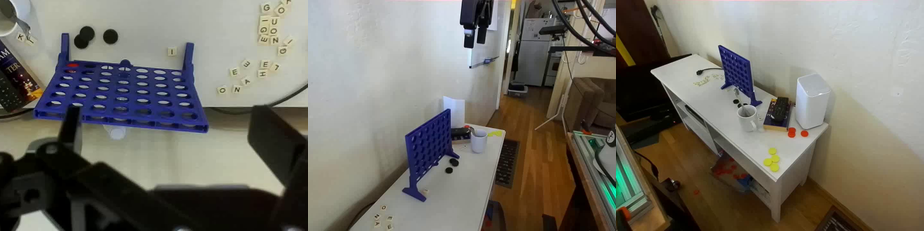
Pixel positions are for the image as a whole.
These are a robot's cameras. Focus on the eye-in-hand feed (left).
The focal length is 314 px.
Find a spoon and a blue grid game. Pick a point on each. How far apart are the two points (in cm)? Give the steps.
Spoon: pixel (17, 20), depth ≈ 55.4 cm
Blue grid game: pixel (124, 94), depth ≈ 53.0 cm
Gap in the image plane ≈ 22.8 cm
Depth gap = 55.4 - 53.0 = 2.4 cm
Total distance = √(gap in the image plane² + depth gap²) = √(22.8² + 2.4²) = 22.9 cm
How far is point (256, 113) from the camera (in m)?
0.155
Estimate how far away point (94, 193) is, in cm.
8.6
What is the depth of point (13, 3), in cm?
55.3
